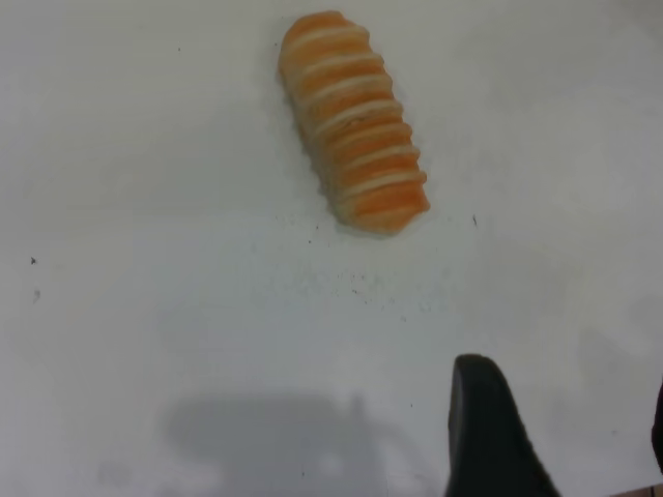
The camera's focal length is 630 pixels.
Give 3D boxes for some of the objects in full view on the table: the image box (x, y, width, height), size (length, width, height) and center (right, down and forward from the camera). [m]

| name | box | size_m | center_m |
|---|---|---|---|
| orange ridged bread roll | [279, 11, 150, 223] | [0.144, 0.061, 0.042] | [0.012, -0.077, 0.399] |

